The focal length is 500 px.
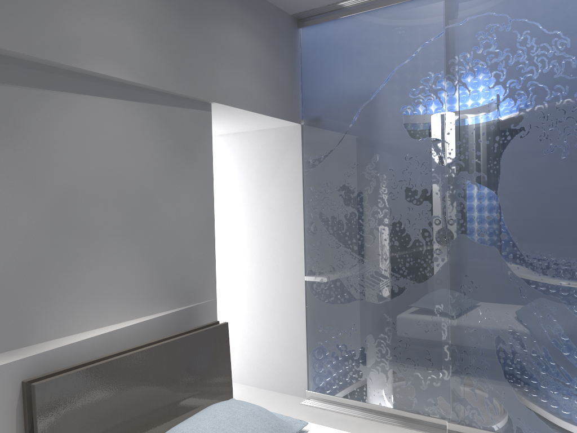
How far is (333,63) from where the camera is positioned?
135 inches

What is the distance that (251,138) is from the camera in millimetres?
3859

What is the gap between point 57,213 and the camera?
6.65 ft

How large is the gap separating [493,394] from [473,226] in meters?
0.98

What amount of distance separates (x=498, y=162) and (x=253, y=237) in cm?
186

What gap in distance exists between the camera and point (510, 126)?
2.81 m

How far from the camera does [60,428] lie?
5.85ft

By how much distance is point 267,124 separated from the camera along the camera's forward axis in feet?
11.7

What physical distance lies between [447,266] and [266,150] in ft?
5.17

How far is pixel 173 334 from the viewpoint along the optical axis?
2.49 m

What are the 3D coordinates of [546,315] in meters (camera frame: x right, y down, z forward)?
(1.41, 0.54, 2.74)

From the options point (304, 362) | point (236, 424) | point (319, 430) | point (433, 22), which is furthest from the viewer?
point (304, 362)

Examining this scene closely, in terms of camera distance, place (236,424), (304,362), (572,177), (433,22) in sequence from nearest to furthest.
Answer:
(236,424) < (572,177) < (433,22) < (304,362)

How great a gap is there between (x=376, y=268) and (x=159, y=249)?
148 centimetres

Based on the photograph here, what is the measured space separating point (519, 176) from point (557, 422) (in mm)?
1357

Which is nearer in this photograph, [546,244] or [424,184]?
[546,244]

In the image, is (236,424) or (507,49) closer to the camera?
(236,424)

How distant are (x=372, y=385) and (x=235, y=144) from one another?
2054 mm

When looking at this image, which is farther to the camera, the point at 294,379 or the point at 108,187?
the point at 294,379

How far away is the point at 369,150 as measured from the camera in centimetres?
330

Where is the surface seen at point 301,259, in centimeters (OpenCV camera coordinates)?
(10, 31, 364)

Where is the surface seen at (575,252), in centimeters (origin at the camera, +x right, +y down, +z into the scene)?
(152, 19, 265)

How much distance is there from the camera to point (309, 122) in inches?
140
